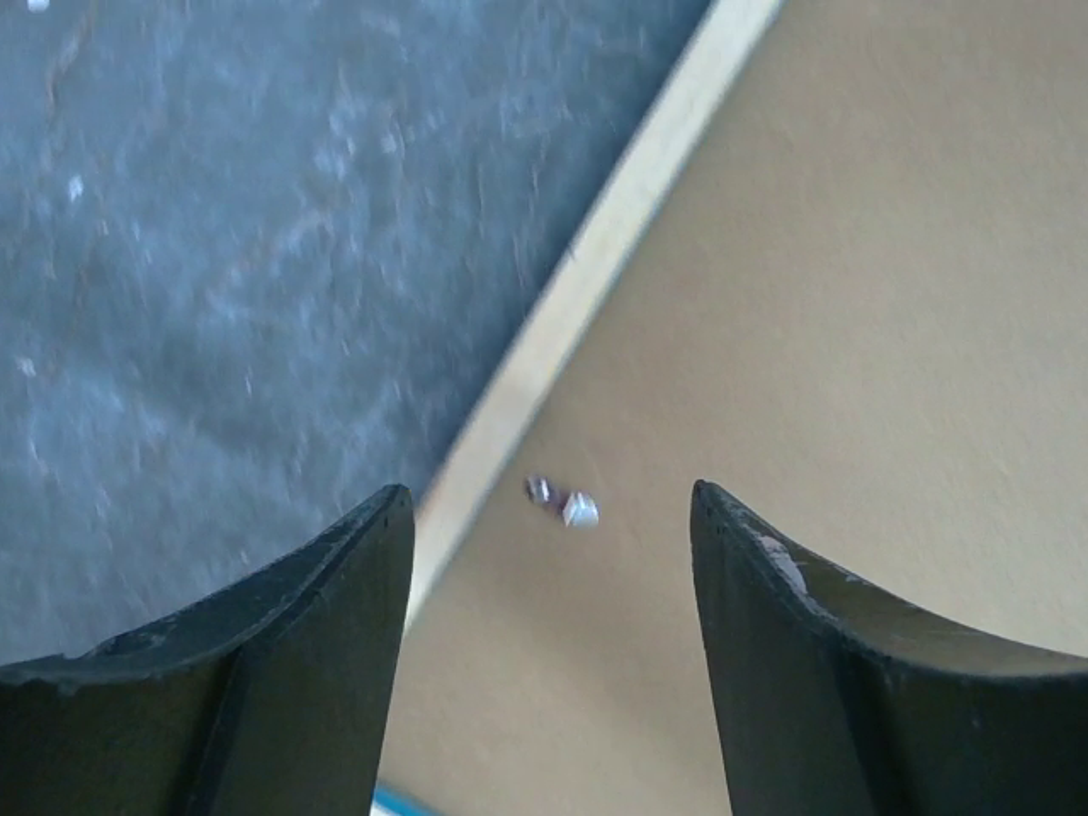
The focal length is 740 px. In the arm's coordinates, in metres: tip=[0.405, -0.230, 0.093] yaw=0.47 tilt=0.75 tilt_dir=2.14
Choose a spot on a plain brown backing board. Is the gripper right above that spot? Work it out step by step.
Plain brown backing board: pixel (930, 330)
Going straight down, the gripper lands at: (572, 441)
Offset right in the picture ≈ 0.102 m
Offset up in the picture ≈ 0.032 m
Picture right, in the arm's axes = (cos(yaw), sin(yaw)) = (cos(0.47), sin(0.47)) = (0.892, 0.453)
Picture up, in the arm's axes = (-sin(yaw), cos(yaw)) = (-0.453, 0.892)
Move = offset right × picture right + offset up × picture up = 0.102 × (0.892, 0.453) + 0.032 × (-0.453, 0.892) = (0.076, 0.075) m
Goal = tip + move = (0.405, -0.230) + (0.076, 0.075) = (0.481, -0.155) m
Distance to move = √(0.076² + 0.075²) = 0.107 m
Lined up (within 0.02 m)? 0.107 ≥ 0.02, so no
